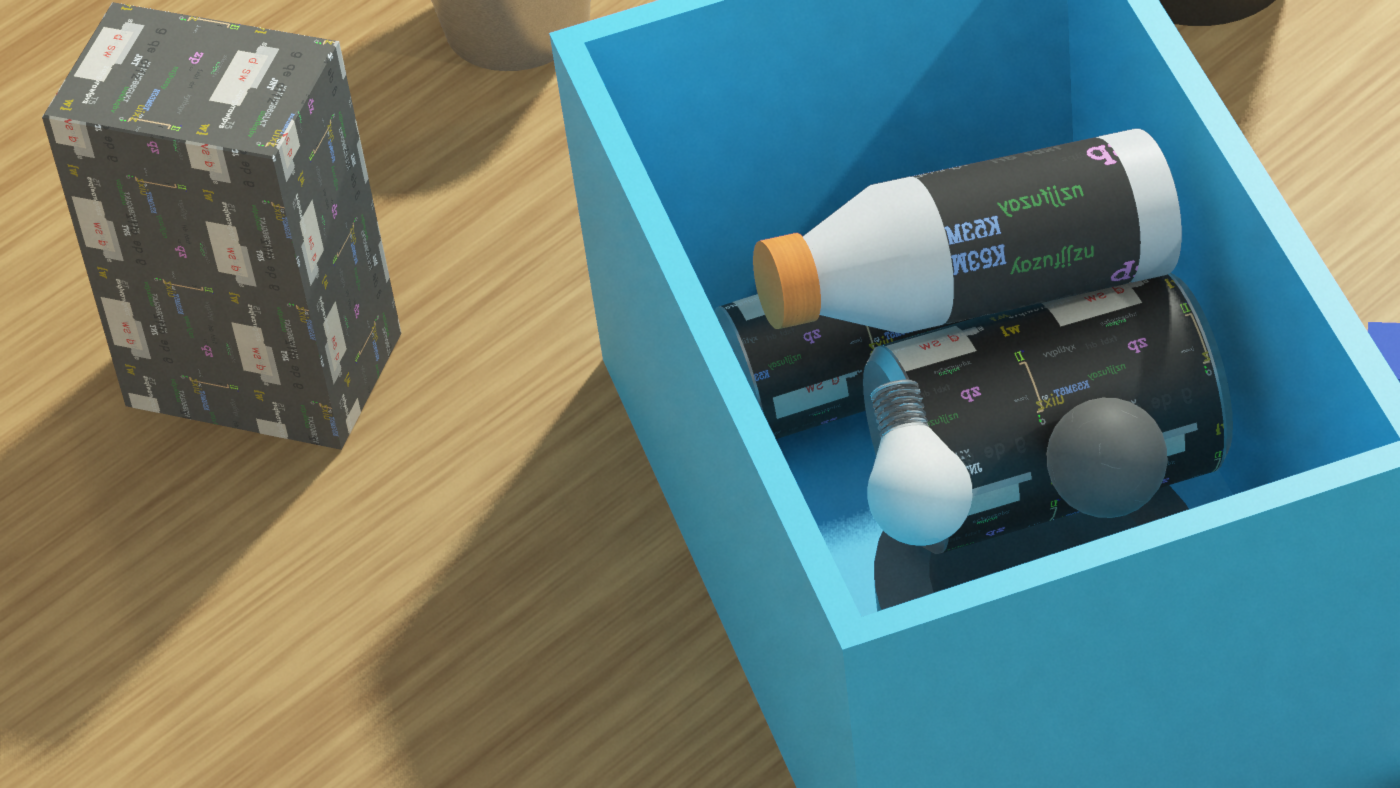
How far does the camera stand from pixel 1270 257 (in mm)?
1409

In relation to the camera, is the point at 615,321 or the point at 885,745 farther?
the point at 615,321

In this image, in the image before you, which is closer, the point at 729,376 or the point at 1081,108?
the point at 729,376

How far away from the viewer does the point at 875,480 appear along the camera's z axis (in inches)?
54.99

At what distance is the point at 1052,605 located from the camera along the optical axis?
1.317 metres

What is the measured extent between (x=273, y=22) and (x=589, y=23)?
0.303 meters

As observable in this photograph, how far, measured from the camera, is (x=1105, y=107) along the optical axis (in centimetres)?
154.9

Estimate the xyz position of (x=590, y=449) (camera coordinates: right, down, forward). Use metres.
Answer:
(-0.041, 0.021, 1.591)

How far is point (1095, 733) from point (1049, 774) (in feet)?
0.070

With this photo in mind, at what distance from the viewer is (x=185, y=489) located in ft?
5.237

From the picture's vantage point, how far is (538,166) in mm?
1694

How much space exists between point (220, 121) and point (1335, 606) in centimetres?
42.9

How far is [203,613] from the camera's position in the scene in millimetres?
1555

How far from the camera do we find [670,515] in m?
1.565

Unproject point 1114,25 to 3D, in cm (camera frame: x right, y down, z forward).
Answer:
(14.6, -13.0, 150.5)

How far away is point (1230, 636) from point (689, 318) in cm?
20.4

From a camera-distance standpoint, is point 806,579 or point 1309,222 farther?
point 1309,222
